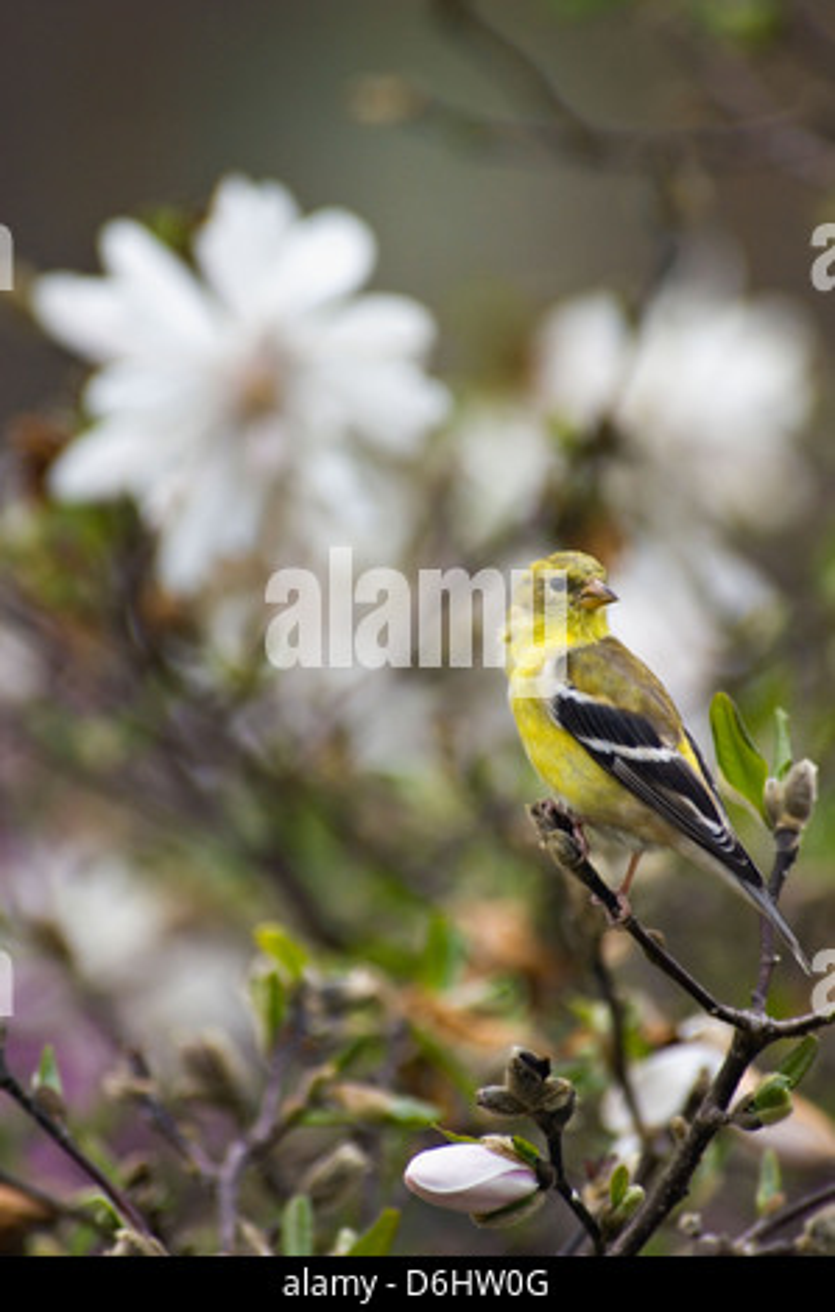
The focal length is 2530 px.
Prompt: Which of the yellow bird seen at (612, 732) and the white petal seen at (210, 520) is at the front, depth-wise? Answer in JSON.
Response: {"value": "yellow bird"}

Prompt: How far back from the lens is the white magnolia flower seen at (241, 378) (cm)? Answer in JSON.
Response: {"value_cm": 75.6}

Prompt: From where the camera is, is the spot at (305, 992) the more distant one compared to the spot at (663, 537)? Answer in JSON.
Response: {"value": false}

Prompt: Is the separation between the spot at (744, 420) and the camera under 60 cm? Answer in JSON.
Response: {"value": false}

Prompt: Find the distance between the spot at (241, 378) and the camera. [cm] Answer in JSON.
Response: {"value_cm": 75.6}

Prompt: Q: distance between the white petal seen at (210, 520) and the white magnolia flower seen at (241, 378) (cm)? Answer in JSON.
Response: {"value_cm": 4.4}

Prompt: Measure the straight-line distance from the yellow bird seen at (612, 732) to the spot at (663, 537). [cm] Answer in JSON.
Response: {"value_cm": 32.2}

